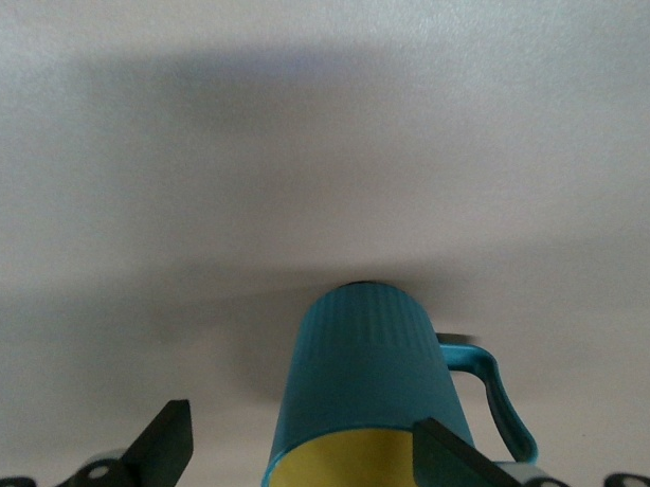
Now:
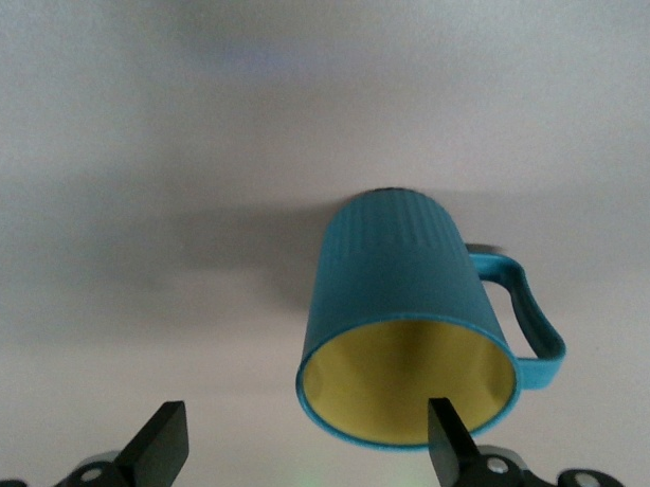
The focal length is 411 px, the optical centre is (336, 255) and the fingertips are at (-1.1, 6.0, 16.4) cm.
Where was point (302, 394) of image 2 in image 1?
out of view
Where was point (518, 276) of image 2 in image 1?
[491, 368]
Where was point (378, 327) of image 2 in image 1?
[345, 436]
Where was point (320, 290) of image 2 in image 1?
[290, 391]
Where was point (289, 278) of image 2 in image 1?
[262, 369]
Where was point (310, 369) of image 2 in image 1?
[276, 478]
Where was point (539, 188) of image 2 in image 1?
[515, 270]
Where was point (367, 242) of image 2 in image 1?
[338, 341]
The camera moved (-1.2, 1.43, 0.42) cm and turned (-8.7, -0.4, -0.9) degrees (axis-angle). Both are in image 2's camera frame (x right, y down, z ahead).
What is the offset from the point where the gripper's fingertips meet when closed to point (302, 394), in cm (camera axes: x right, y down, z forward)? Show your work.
Same point in image 1: out of view, so can't triangulate
Depth ~ 15.7 cm
Right of the camera = (x - centre x) * depth / focal length = (302 - 336) * 15.7 / 411 = -1.3 cm
Down from the camera = (y - centre y) * depth / focal length = (394 - 255) * 15.7 / 411 = 5.3 cm
From the fingertips = (right, down, depth) - fingertips = (-1.3, 5.3, 15.7) - (-1.1, 6.0, 16.4) = (-0.2, -0.7, -0.7) cm
Is that point where the fingertips would close? yes
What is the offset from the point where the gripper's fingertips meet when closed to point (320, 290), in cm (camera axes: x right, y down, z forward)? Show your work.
Same point in image 1: (290, 391)
Lens distortion: small
Corrected for the turn = (290, 391) rotated by (8.7, 0.4, 0.9) degrees = (293, 324)
Shift in y = 324 - 290 = 34 px
Pixels from centre = 324 - 255 = 69 px
Depth = (focal length * move down - pixels from centre * move ahead) / shift = (411 * 1.43 - 69 * 0.42) / 34 = (587.73 - 28.98) / 34 = 558.75 / 34 = 16.4 cm
Right of the camera = (x - centre x) * depth / focal length = (320 - 336) * 16.4 / 411 = -0.6 cm
Down from the camera = (y - centre y) * depth / focal length = (290 - 255) * 16.4 / 411 = 1.4 cm
From the fingertips = (right, down, depth) - fingertips = (-0.6, 1.4, 16.4) - (-1.1, 6.0, 16.4) = (0.5, -4.6, 0.0) cm
Is that point where the fingertips would close? no
